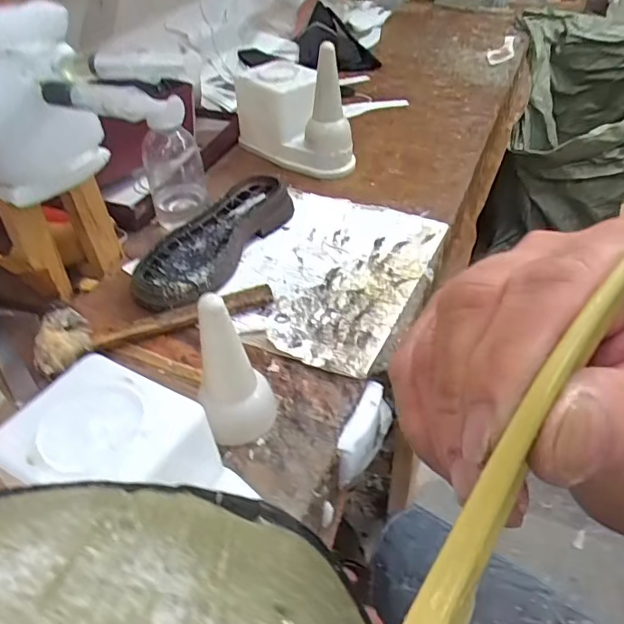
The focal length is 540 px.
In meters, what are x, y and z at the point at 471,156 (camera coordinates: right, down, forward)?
(0.246, -0.240, 0.833)

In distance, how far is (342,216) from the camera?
2.340ft

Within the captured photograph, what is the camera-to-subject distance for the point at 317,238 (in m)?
0.687

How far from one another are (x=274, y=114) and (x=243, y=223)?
21.9 cm

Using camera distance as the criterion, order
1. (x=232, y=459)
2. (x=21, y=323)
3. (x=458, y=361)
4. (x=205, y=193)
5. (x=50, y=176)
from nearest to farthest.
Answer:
(x=458, y=361) < (x=232, y=459) < (x=50, y=176) < (x=21, y=323) < (x=205, y=193)

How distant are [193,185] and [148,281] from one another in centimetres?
17.8

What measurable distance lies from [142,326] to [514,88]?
0.873 m

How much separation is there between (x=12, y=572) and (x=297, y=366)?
1.368ft

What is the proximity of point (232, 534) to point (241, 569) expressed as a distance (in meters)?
0.015

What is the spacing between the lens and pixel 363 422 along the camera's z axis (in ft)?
1.605

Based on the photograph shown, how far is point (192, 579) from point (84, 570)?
24 millimetres

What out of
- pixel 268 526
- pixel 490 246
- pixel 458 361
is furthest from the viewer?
pixel 490 246

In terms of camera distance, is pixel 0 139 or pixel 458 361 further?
pixel 0 139

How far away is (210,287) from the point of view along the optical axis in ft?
1.963

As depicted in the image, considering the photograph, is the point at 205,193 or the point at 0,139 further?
the point at 205,193

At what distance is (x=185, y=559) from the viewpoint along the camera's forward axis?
4.88 inches

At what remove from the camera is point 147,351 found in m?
0.555

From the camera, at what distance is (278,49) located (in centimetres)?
129.3

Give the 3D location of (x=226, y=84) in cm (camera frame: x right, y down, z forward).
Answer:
(-17.0, -45.3, 107.7)

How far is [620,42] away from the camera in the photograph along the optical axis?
3.937ft

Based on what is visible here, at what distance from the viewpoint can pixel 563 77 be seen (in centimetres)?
129.6

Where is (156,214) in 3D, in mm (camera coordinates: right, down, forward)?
(-202, -126, 702)
